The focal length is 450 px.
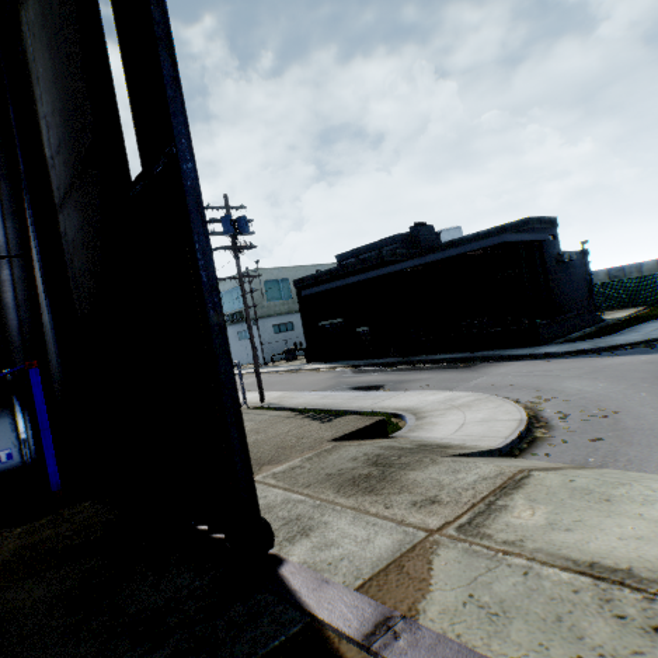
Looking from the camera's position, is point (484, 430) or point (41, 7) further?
point (484, 430)

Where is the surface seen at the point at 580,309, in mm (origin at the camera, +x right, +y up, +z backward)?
(16375, 1261, -30997)

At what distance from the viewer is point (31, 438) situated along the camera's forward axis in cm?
921

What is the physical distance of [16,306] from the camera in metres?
12.0

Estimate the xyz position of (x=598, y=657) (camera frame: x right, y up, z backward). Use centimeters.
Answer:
(192, -236, -337)

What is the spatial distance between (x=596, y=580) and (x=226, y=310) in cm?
4885

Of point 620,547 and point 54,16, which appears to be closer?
point 620,547

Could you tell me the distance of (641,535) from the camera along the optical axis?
483 centimetres

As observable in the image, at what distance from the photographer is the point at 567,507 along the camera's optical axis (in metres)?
5.64

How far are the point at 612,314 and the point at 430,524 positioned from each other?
3425 cm

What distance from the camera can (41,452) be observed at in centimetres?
944

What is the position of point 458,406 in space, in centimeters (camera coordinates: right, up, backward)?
(384, -234, -1390)

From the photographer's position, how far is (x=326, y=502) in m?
6.85

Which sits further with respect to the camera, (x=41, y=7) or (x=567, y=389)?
(x=567, y=389)

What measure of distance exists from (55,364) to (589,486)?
39.5 ft

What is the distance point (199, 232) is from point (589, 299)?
108 ft

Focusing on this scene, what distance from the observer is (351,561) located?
5.09m

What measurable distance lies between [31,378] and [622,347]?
22.0 meters

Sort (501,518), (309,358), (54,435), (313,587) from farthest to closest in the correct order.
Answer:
(309,358)
(54,435)
(501,518)
(313,587)

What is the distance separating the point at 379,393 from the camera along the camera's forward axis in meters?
18.2

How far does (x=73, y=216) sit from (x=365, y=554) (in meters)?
7.80

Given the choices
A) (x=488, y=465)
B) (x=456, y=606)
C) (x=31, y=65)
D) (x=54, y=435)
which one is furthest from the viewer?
(x=54, y=435)

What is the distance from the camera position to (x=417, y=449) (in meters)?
9.19
